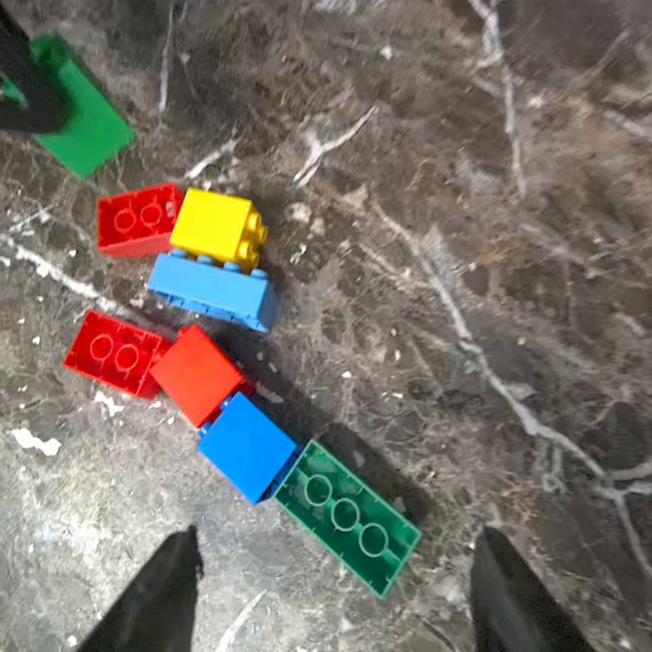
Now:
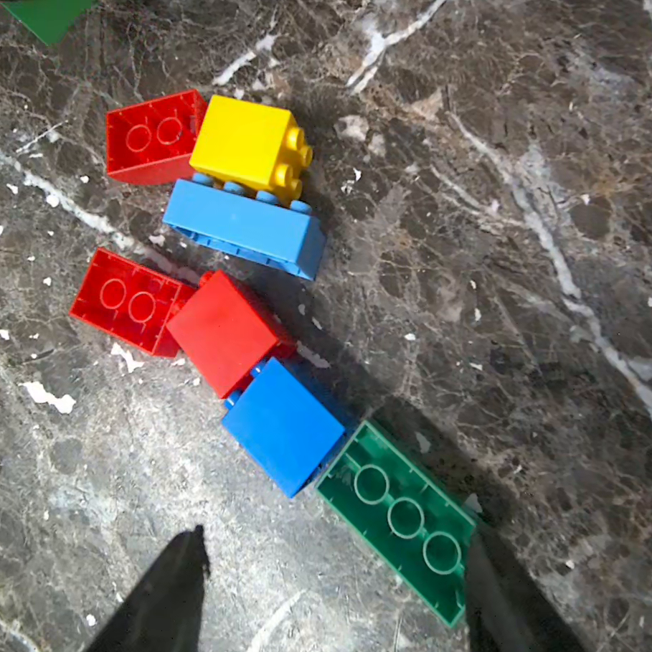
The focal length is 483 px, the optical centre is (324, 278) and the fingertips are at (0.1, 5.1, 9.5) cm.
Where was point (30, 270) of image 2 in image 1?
[20, 331]
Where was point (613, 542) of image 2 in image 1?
[503, 526]
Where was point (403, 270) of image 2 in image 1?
[340, 322]
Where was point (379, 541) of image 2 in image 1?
[326, 536]
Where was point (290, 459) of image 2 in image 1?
[252, 474]
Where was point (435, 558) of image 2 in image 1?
[369, 545]
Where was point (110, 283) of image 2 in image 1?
[99, 339]
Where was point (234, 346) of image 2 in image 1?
[206, 385]
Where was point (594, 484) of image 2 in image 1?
[487, 481]
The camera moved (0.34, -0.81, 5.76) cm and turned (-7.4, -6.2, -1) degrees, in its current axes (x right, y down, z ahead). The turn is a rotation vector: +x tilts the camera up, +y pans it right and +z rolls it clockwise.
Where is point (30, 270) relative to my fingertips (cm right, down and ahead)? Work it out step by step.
Match in image 1: (20, 331)
Lens distortion: small
Without the rotation = (20, 331) rotated by (7.4, 6.2, 1) degrees = (90, 263)
Disparity in x = 90 - 30 = 60 px
Pixels from centre = 90 - 324 = -234 px
Depth = (focal length × move right - pixels from centre × move ahead) / disparity = (483 × 0.34 - (-234) × 5.76) / 60 = (164.22 - (-1347.84)) / 60 = 1512.06 / 60 = 25.2 cm
Right of the camera = (x - centre x) × depth / focal length = (30 - 324) × 25.2 / 483 = -15.3 cm
Down from the camera = (y - centre y) × depth / focal length = (270 - 278) × 25.2 / 483 = -0.4 cm
Offset = (right, down, depth) - fingertips = (-15.3, -0.4, 25.2) - (0.1, 5.1, 9.5) = (-15.4, -5.5, 15.7) cm
Between the fingers? no
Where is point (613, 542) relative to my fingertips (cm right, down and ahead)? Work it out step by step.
Match in image 1: (503, 526)
Lens distortion: small
Without the rotation = (503, 526) rotated by (7.4, 6.2, 1) degrees = (549, 464)
Disparity in y = 464 - 542 = -78 px
Pixels from centre = 464 - 278 = 186 px
Depth = (focal length × move down - pixels from centre × move ahead) / disparity = (483 × (-0.81) - 186 × 5.76) / (-78) = (-391.23 - 1071.36) / (-78) = -1462.59 / (-78) = 18.8 cm
Right of the camera ≈ 11.3 cm
Down from the camera ≈ 9.6 cm
Offset = (right, down, depth) - fingertips = (11.3, 9.6, 18.8) - (0.1, 5.1, 9.5) = (11.2, 4.5, 9.3) cm
Between the fingers? no
